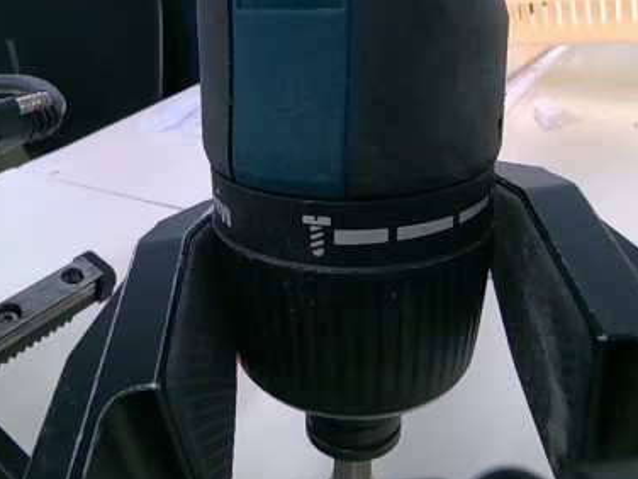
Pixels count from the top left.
lens-to-point at x=162, y=372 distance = 2.5 inches
the point at x=379, y=51 camera range = 2.6 inches
the point at x=319, y=366 camera distance = 3.4 inches
depth at the point at x=576, y=291 = 2.6 inches
camera range to the point at x=138, y=354 = 2.6 inches
real distance the point at x=576, y=291 to the point at x=319, y=366 = 1.3 inches
the point at x=199, y=456 camera distance = 2.7 inches
camera-to-point at x=387, y=231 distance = 2.9 inches
